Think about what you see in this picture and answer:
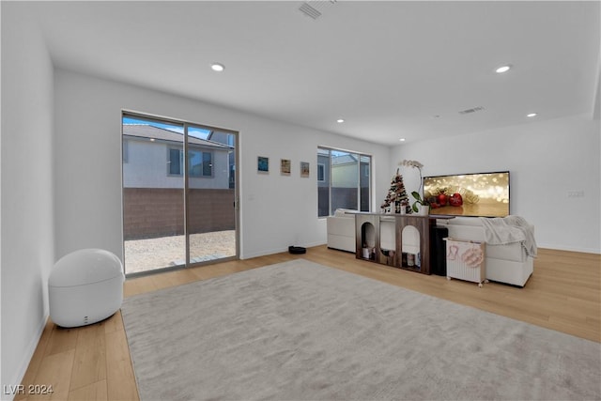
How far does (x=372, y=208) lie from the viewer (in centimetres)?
739

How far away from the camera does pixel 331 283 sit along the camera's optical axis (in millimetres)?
3258

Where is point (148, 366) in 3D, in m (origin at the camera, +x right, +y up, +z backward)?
(-1.01, -1.11, -1.68)

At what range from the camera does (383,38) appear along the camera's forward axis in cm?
248

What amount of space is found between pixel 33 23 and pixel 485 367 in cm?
425

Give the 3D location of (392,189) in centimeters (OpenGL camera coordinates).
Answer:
(164, 20, -449)

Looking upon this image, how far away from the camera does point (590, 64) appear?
9.64ft

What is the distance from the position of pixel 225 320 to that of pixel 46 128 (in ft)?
8.62

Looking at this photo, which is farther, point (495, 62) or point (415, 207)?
point (415, 207)

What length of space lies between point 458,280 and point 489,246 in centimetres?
58

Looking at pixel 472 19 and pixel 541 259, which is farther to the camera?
pixel 541 259

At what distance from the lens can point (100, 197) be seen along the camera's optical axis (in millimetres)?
3258

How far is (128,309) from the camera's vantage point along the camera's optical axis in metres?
2.55

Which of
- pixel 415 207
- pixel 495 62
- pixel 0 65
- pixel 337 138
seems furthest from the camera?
pixel 337 138

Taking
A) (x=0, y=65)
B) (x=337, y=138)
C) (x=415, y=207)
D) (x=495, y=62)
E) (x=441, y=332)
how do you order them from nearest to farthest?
(x=0, y=65)
(x=441, y=332)
(x=495, y=62)
(x=415, y=207)
(x=337, y=138)

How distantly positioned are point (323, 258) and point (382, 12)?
11.9ft

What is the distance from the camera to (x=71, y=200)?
121 inches

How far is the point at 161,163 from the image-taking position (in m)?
3.87

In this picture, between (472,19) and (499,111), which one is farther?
(499,111)

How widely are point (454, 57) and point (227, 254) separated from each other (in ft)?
14.2

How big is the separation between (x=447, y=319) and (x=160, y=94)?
4.55 meters

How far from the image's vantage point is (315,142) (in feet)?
19.2

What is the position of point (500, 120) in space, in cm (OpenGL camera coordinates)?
(412, 164, -520)
